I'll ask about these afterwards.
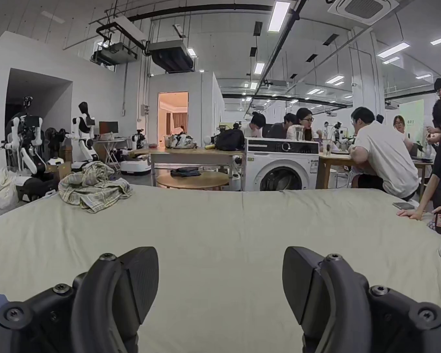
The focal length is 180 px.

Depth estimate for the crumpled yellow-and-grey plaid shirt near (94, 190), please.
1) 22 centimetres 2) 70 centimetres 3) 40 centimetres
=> 2
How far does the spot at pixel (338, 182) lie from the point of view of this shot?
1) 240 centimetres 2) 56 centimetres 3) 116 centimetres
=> 1
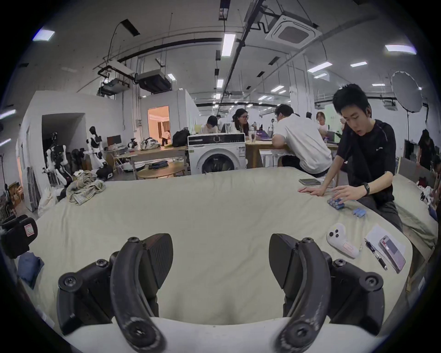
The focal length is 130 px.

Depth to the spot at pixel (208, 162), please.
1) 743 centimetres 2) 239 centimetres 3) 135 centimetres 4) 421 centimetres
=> 3
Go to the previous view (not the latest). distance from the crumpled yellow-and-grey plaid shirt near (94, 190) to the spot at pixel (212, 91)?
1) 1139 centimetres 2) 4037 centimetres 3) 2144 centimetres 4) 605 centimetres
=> 4
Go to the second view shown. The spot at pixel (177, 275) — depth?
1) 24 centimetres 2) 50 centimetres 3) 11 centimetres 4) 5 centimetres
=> 1
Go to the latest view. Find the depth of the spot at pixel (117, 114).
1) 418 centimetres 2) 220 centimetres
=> 1
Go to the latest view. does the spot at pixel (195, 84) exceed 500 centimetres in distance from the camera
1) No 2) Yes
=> 2
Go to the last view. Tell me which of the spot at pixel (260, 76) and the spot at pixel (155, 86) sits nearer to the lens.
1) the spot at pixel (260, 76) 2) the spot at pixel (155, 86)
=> 2
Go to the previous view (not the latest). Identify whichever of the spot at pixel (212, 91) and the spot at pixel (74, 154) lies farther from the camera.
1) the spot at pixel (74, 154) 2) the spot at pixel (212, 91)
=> 2
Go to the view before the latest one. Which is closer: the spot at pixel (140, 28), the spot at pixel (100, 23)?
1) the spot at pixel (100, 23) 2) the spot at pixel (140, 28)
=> 1
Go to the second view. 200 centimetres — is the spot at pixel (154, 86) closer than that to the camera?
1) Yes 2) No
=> 2
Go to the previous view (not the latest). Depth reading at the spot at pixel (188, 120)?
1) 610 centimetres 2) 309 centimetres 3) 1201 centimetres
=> 1
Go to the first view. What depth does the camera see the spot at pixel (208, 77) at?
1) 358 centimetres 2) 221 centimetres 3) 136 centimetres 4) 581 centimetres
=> 4
